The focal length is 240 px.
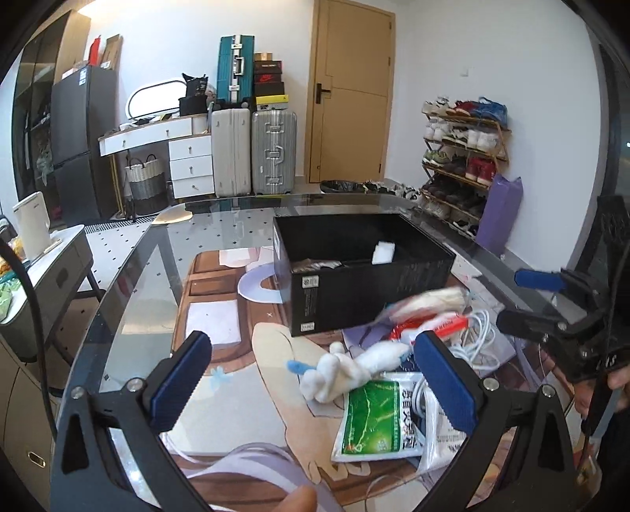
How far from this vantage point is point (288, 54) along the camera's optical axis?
5.345ft

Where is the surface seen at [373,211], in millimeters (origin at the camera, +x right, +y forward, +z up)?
(141, 553, 120)

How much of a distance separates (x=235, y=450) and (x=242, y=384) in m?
0.058

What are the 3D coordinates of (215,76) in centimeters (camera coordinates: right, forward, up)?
(-78.5, 139.4, 148.6)

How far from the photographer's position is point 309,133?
2.147 meters

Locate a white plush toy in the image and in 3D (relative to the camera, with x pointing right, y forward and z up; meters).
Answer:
[354, 366], at (0.029, 0.157, -0.073)

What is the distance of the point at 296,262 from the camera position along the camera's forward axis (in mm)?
308

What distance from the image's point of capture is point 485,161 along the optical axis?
45.12 inches

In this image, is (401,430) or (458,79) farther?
(458,79)

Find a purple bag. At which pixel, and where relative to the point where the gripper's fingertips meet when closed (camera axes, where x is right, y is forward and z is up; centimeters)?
(500, 213), offset (109.7, 96.0, 32.0)

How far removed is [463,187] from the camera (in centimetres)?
148.6

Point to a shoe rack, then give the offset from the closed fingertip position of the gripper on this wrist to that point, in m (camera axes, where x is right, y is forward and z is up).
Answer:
(465, 158), offset (1.087, 1.245, 0.780)

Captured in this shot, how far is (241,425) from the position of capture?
0.140 m

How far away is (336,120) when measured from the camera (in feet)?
7.001

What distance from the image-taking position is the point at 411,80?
1.755 metres

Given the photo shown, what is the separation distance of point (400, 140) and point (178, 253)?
2504 mm

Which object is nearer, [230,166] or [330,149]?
[230,166]

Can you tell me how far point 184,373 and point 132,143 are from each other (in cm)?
205.3

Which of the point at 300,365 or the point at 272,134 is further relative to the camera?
the point at 272,134

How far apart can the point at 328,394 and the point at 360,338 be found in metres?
0.083

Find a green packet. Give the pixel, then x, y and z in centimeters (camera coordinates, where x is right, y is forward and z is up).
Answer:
[374,422], at (4.3, 14.1, -11.3)
